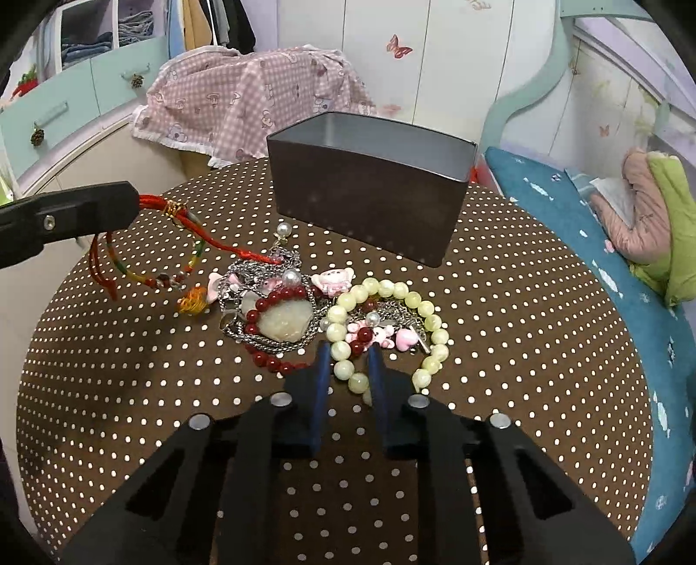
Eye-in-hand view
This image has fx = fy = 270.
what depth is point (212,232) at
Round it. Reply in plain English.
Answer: Point (212,232) sits about 8 in away.
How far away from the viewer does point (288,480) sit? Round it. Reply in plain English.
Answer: I'd say 4 in.
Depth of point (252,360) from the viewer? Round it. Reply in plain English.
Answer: About 5 in.
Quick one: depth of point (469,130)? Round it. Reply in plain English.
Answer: I'd estimate 45 in.
